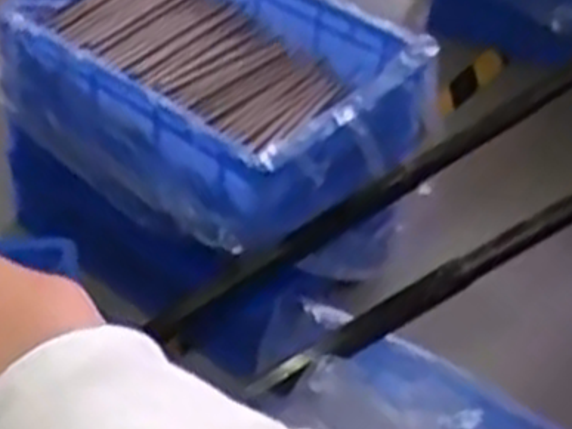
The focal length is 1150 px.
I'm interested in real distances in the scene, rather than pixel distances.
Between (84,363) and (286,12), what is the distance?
1048 mm

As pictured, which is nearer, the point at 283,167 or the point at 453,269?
the point at 453,269

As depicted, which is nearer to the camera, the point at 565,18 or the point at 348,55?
the point at 348,55

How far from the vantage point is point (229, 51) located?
4.274 feet

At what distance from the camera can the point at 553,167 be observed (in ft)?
5.133

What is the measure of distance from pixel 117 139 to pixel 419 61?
1.050ft

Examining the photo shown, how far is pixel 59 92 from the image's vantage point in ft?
3.893

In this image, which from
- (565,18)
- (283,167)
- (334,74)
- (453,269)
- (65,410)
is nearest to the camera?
(65,410)

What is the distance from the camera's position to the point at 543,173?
1.570 meters

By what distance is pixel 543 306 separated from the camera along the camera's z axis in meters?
1.521

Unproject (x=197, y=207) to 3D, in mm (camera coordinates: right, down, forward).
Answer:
(-89, -7, 1144)

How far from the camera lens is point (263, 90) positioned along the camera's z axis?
1.279 m

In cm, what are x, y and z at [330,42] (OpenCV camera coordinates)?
(4.9, -19.2, 127.5)

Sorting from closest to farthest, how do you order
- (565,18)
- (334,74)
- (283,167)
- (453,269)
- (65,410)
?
1. (65,410)
2. (453,269)
3. (283,167)
4. (334,74)
5. (565,18)

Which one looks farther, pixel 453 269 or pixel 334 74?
pixel 334 74

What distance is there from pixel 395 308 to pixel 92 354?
2.581 feet

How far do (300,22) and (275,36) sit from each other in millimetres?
34

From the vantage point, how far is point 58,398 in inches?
10.86

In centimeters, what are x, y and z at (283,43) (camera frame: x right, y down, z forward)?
(-0.3, -19.4, 129.6)

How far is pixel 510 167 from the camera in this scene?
1566 millimetres

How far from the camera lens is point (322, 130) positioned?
109.5cm

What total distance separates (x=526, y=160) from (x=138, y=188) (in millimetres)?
628

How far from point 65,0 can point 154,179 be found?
0.766ft
